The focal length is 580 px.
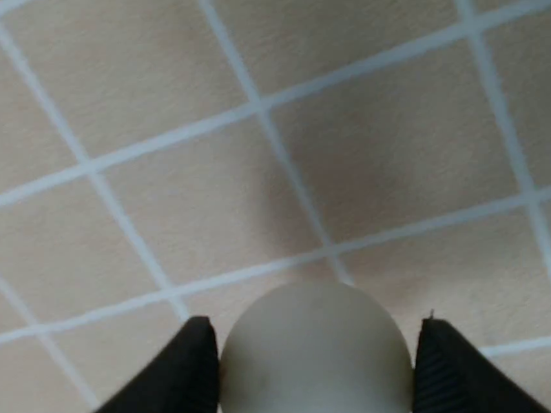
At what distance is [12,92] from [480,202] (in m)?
0.109

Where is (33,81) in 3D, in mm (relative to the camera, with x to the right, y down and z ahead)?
(-55, -28, 137)

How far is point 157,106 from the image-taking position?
0.133m

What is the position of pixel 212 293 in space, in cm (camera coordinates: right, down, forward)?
(-1.7, 2.3, 15.5)

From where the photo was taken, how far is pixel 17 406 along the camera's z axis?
194 mm

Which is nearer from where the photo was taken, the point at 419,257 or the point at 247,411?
the point at 247,411

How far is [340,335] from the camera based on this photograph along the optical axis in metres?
0.104

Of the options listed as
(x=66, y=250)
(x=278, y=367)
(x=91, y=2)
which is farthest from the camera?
(x=66, y=250)

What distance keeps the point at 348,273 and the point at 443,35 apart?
0.060 meters

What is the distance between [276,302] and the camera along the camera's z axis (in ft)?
0.364

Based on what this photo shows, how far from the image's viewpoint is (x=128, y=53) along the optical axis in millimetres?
128

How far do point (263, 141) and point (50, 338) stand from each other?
0.310 ft

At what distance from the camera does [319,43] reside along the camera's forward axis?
11.8cm

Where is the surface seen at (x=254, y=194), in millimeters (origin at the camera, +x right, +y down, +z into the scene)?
(-5, -3, 138)

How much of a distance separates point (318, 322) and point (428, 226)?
4.1 cm

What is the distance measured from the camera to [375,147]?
126 mm

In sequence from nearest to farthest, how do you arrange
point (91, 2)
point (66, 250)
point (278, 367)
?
point (278, 367), point (91, 2), point (66, 250)

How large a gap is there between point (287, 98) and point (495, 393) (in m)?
0.072

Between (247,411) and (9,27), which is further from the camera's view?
(9,27)

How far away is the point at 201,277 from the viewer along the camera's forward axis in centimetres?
15.3

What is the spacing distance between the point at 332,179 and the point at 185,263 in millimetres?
47

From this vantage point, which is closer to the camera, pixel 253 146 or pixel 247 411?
pixel 247 411

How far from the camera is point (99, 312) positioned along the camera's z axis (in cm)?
16.7
